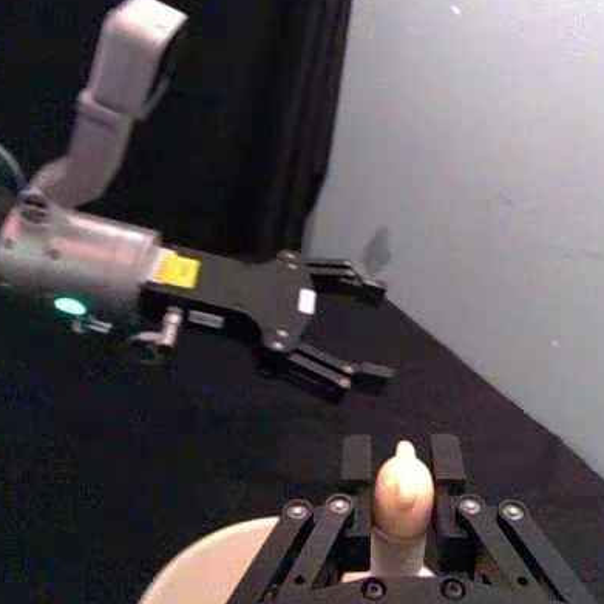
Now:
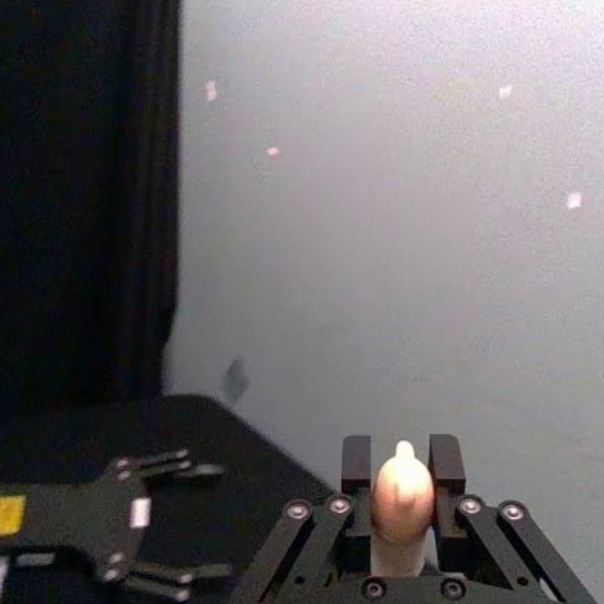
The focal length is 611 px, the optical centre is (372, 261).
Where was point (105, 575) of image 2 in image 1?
[272, 345]
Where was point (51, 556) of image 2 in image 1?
[220, 320]
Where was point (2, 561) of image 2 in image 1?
[176, 311]
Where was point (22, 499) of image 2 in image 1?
[197, 263]
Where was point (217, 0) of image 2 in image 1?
out of view
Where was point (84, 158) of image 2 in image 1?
[255, 14]
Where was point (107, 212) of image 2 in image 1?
[270, 73]
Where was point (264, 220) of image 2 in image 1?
[434, 84]
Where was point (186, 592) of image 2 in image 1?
[347, 381]
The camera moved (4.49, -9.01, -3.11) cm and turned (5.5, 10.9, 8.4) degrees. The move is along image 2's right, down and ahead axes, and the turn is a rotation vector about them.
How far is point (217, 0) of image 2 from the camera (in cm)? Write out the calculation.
In image 1: out of view, so can't triangulate
Estimated depth ≈ 88.7 cm
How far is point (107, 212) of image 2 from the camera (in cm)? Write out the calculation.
In image 1: (270, 73)
Lens distortion: small
With the camera's turn undone = (270, 73) rotated by (-5.5, -10.9, -8.4) degrees = (126, 153)
Parallax in y = 153 - 212 = -59 px
Pixels from centre = 153 - 261 = -108 px
Depth = (focal length · move down - pixels from centre · move ahead) / parallax = (611 · (-9.01) - (-108) · (-3.11)) / (-59) = (-5505.11 - 335.88) / (-59) = -5840.99 / (-59) = 99.0 cm
